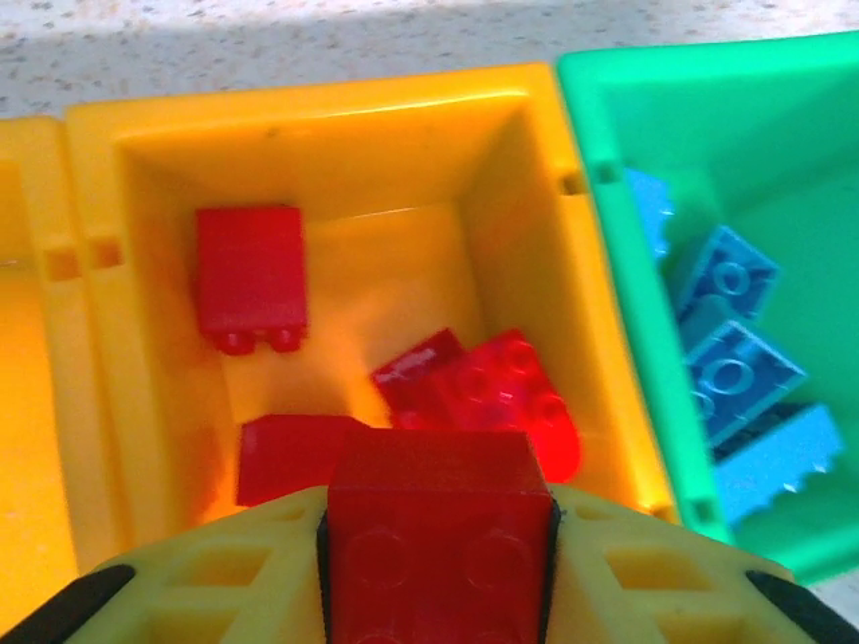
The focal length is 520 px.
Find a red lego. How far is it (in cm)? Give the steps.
Location: (248, 247)
Opposite edges: (199, 282), (305, 278)
Size in the image = √((305 - 199)² + (282 - 278)²) = 106 px
Physical size ≈ 3.1 cm
Distance from the camera = focal length × physical size / size in the image = 520 × 3.1 / 106 = 15.2 cm
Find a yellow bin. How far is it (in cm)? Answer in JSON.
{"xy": [436, 187], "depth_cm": 18.7}
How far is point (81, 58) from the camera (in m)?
0.194
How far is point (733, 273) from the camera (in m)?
0.206
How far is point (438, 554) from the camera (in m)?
0.073
